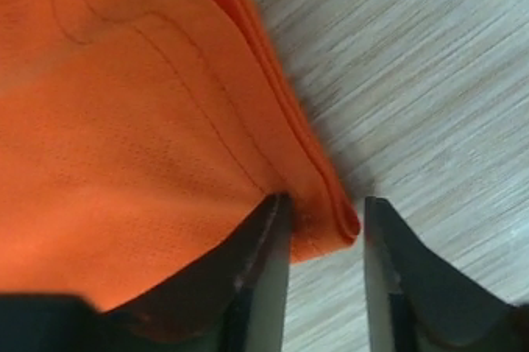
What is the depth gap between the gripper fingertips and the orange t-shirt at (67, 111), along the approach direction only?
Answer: 1 cm
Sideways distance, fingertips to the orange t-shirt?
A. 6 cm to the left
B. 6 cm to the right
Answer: A. 6 cm to the left
